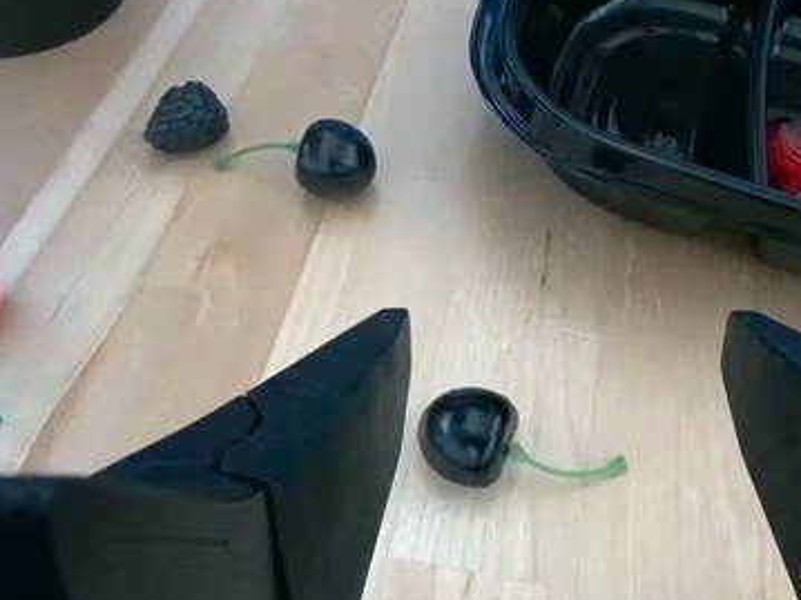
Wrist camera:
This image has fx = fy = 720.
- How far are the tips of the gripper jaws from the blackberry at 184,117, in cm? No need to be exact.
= 18
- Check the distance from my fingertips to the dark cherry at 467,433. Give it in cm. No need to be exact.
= 8
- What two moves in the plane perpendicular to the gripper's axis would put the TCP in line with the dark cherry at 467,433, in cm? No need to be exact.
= 2 to the left / 6 down
